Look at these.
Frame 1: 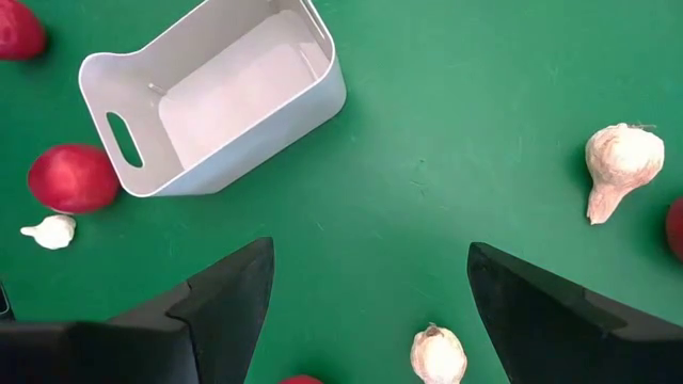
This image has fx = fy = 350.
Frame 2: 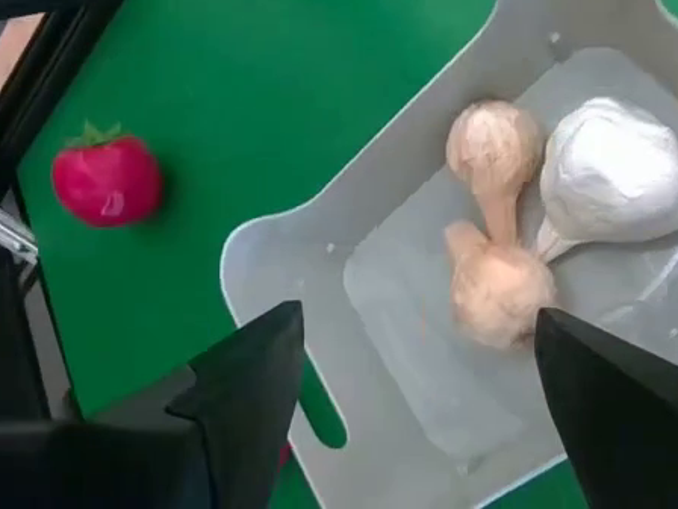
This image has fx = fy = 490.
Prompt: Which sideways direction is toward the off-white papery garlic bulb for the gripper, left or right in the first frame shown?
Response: Left

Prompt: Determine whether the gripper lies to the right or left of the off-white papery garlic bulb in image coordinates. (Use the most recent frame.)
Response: Left

